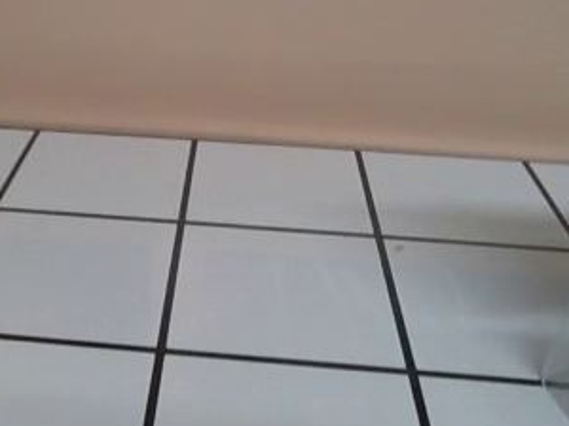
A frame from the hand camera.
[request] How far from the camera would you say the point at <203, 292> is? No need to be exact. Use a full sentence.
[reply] In this image, the depth of the point at <203, 292> is roughly 33 centimetres.
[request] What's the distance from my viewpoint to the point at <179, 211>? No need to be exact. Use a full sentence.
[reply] Measured from the camera, the point at <179, 211> is 39 centimetres away.
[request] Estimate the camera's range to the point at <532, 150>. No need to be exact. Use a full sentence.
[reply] In this image, the depth of the point at <532, 150> is roughly 52 centimetres.
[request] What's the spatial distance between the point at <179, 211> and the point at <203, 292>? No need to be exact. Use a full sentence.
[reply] The distance of the point at <179, 211> from the point at <203, 292> is about 7 centimetres.
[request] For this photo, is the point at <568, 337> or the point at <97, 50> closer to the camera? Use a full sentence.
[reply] Of the two, the point at <568, 337> and the point at <97, 50>, the one nearest the camera is the point at <568, 337>.
